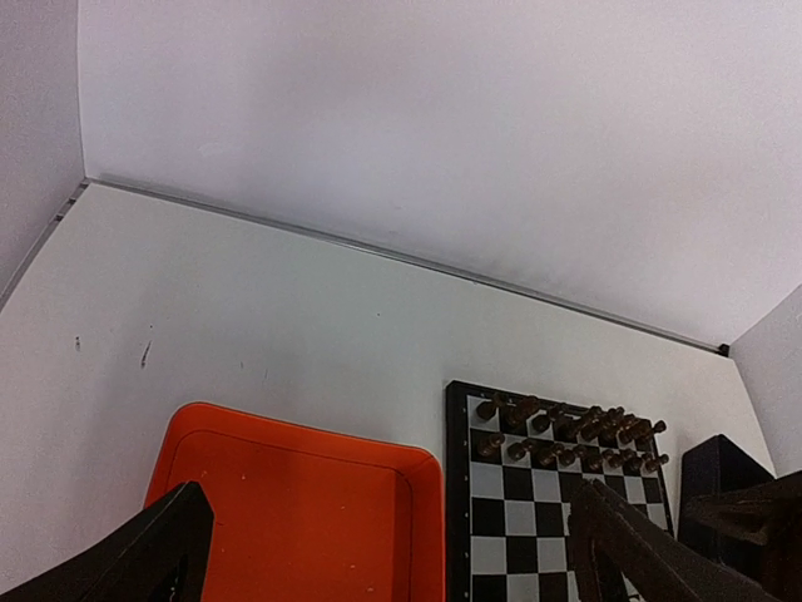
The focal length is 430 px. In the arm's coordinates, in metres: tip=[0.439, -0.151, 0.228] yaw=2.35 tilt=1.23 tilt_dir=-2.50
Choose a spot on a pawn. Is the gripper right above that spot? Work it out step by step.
Pawn: pixel (485, 448)
Spot straight below the gripper: (268, 575)
Offset right in the image ≈ 0.163 m
Offset up in the image ≈ 0.115 m
Image right, in the arm's axes = (cos(yaw), sin(yaw)) = (cos(2.35), sin(2.35)) = (-0.703, 0.711)
Image up, in the arm's axes = (-sin(yaw), cos(yaw)) = (-0.711, -0.703)
Move = offset right · image right + offset up · image up = 0.163 · (-0.703, 0.711) + 0.115 · (-0.711, -0.703) = (-0.196, 0.035) m
New position = tip + move = (0.439, -0.151) + (-0.196, 0.035) = (0.243, -0.116) m
Distance to move = √((-0.196)² + 0.035²) = 0.199 m
Lined up (within 0.02 m)? 0.199 ≥ 0.02, so no
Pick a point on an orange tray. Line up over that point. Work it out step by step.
Orange tray: pixel (327, 517)
Spot straight below the gripper: (268, 575)
Offset right in the image ≈ 0.039 m
Offset up in the image ≈ 0.050 m
Image right, in the arm's axes = (cos(yaw), sin(yaw)) = (cos(2.35), sin(2.35)) = (-0.703, 0.711)
Image up, in the arm's axes = (-sin(yaw), cos(yaw)) = (-0.711, -0.703)
Move = offset right · image right + offset up · image up = 0.039 · (-0.703, 0.711) + 0.050 · (-0.711, -0.703) = (-0.063, -0.007) m
New position = tip + move = (0.439, -0.151) + (-0.063, -0.007) = (0.376, -0.158) m
Distance to move = √((-0.063)² + (-0.007)²) = 0.063 m
Already lined up (within 0.02 m)? 0.063 ≥ 0.02, so no
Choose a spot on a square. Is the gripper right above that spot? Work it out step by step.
Square: pixel (521, 548)
Spot straight below the gripper: (268, 575)
Offset right in the image ≈ 0.196 m
Offset up in the image ≈ 0.028 m
Image right, in the arm's axes = (cos(yaw), sin(yaw)) = (cos(2.35), sin(2.35)) = (-0.703, 0.711)
Image up, in the arm's axes = (-sin(yaw), cos(yaw)) = (-0.711, -0.703)
Move = offset right · image right + offset up · image up = 0.196 · (-0.703, 0.711) + 0.028 · (-0.711, -0.703) = (-0.158, 0.120) m
New position = tip + move = (0.439, -0.151) + (-0.158, 0.120) = (0.281, -0.031) m
Distance to move = √((-0.158)² + 0.120²) = 0.198 m
Lined up (within 0.02 m)? 0.198 ≥ 0.02, so no
